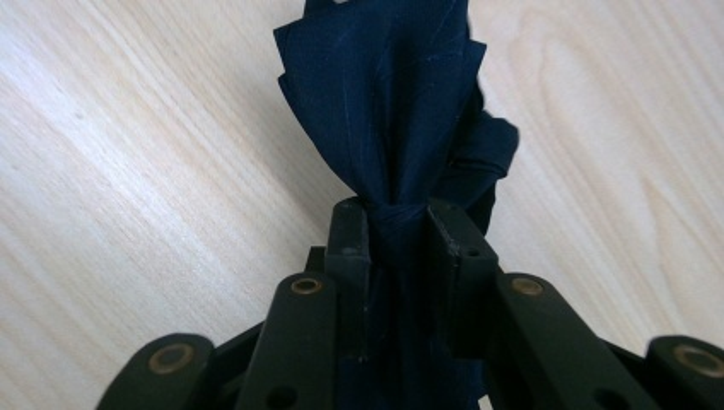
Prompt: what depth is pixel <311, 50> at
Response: 8.8cm or so.

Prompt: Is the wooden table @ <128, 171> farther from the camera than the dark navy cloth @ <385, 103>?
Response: Yes.

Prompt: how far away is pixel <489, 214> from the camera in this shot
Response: Around 12.6cm.

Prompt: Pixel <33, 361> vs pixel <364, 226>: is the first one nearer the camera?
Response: No.

